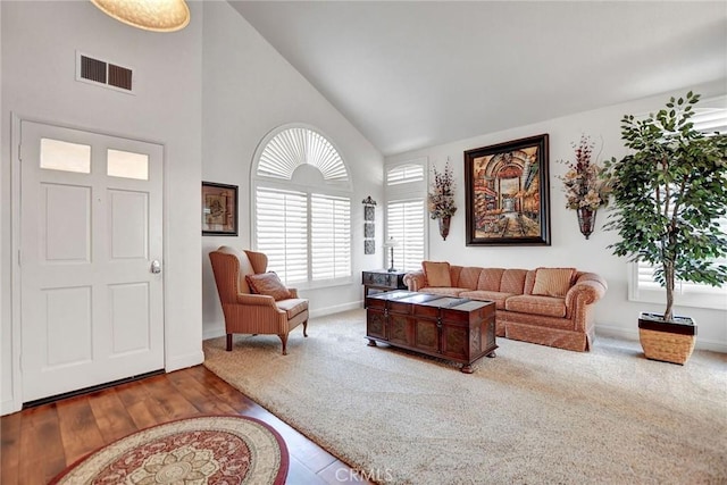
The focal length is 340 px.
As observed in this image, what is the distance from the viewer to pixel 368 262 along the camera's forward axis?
6535 mm

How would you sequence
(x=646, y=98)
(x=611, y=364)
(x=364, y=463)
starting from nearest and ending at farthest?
1. (x=364, y=463)
2. (x=611, y=364)
3. (x=646, y=98)

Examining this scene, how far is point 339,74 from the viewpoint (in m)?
5.13

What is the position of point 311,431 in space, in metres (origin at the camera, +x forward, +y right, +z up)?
(2.25, -0.34, -1.23)

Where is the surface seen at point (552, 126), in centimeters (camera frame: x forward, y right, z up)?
(486, 266, 163)

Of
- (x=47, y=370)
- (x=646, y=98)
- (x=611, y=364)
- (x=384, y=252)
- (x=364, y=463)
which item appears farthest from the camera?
(x=384, y=252)

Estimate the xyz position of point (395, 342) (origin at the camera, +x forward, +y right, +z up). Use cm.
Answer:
(378, 35, -110)

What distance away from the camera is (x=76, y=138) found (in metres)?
2.82

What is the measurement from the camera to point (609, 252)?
440cm

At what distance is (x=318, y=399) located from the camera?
270 centimetres

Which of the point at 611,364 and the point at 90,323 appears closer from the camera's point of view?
the point at 90,323

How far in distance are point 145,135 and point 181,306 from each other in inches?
64.5

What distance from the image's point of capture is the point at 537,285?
179 inches

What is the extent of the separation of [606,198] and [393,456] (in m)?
4.11

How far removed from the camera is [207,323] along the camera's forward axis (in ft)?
14.3

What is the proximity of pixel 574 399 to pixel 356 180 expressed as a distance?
4.63 metres

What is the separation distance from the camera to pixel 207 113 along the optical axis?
437 cm

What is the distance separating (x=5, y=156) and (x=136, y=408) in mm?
2085

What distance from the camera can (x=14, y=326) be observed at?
2551 millimetres

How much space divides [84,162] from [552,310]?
15.8ft

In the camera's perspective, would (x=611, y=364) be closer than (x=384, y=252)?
Yes

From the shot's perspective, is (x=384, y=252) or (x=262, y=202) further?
(x=384, y=252)

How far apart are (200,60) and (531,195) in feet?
14.8
